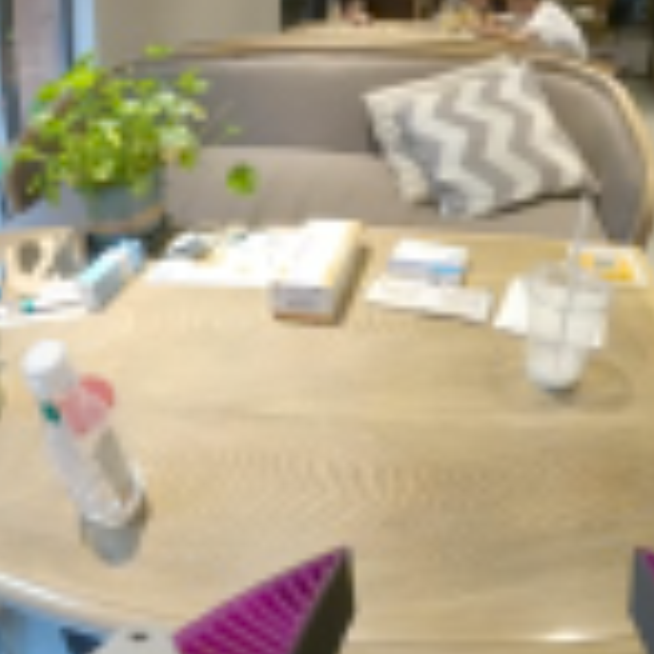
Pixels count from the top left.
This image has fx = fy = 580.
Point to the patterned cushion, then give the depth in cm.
[470, 143], 135 centimeters
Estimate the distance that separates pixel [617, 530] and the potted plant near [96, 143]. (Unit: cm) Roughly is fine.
77
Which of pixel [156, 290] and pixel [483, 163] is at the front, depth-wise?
pixel [156, 290]
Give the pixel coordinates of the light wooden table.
[383, 463]
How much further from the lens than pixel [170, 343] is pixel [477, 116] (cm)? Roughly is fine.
71
